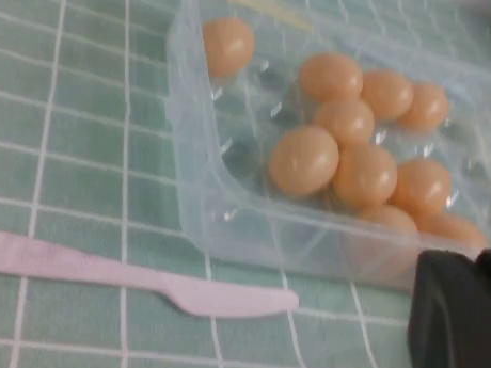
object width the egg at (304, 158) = 4.8 centimetres
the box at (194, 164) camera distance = 35.1 centimetres
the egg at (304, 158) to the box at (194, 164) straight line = 7.9 centimetres
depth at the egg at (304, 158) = 39.6 centimetres
